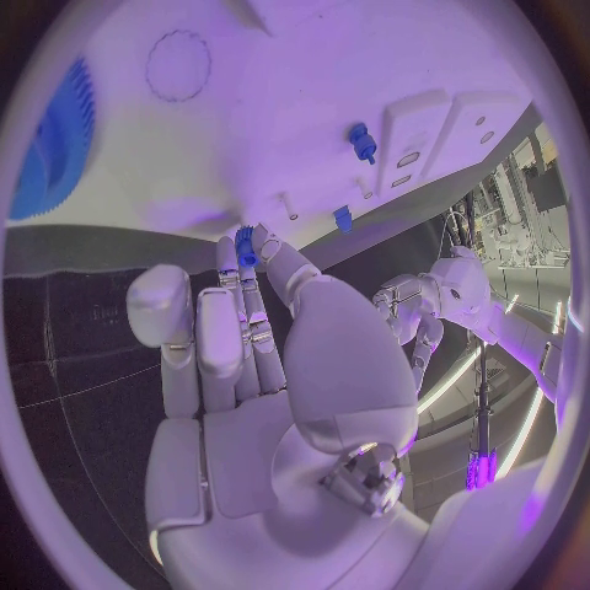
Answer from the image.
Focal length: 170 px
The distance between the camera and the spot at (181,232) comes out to twelve centimetres.
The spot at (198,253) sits sixteen centimetres from the camera.
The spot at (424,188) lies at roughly twenty centimetres from the camera.
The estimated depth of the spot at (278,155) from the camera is nine centimetres.
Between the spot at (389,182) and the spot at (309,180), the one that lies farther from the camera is the spot at (389,182).
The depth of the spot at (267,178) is eleven centimetres.
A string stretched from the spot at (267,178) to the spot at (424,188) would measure twenty-seven centimetres.
